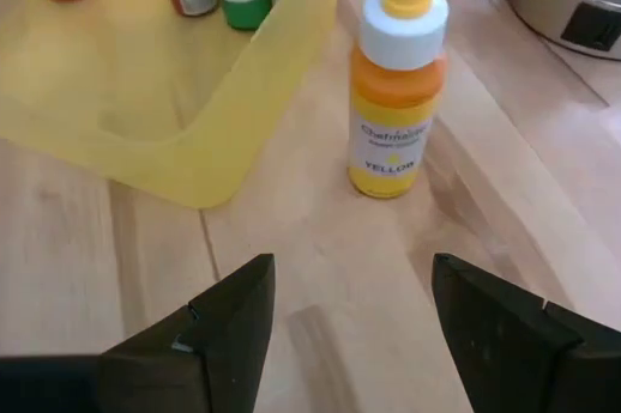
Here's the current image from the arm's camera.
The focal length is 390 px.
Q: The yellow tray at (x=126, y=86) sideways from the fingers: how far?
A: Left 136 mm
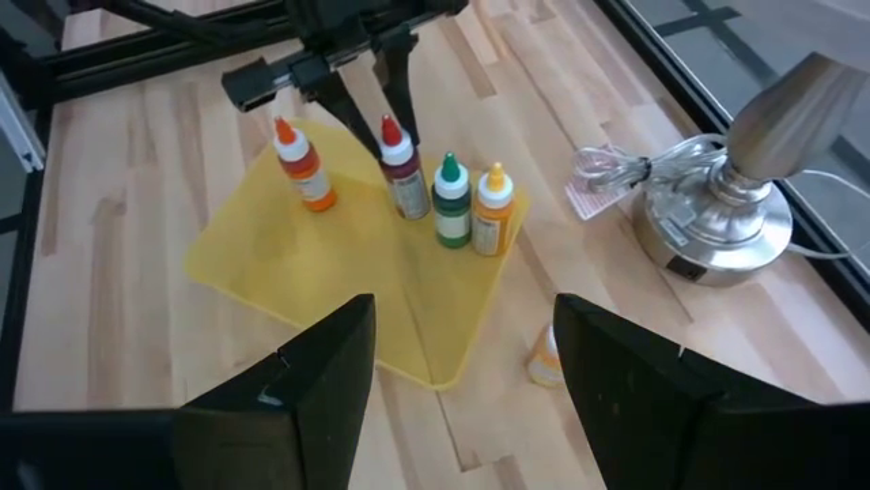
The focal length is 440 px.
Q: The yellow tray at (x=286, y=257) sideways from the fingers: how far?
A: Left 157 mm
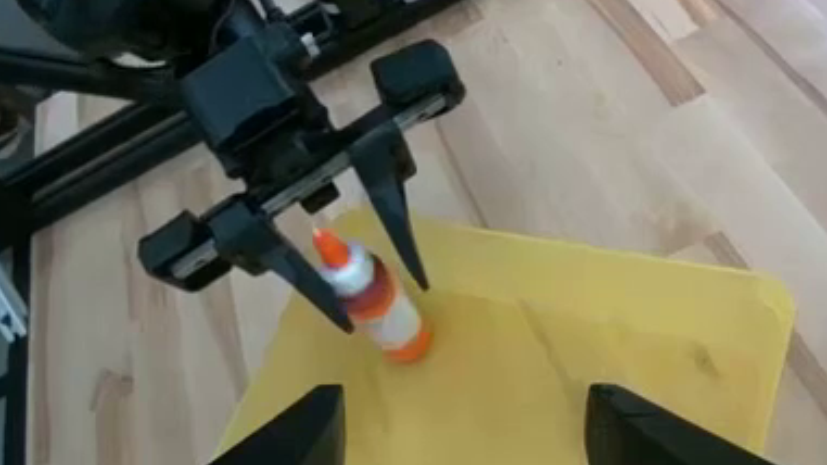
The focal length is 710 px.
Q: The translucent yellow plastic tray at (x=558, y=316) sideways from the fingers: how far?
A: Right 75 mm
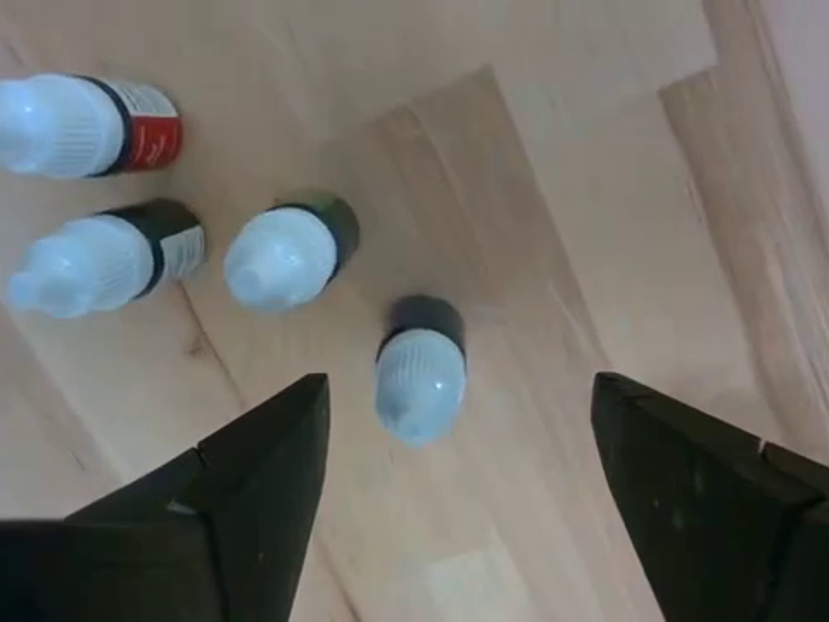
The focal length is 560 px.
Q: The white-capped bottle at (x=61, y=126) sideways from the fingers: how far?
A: Left 69 mm
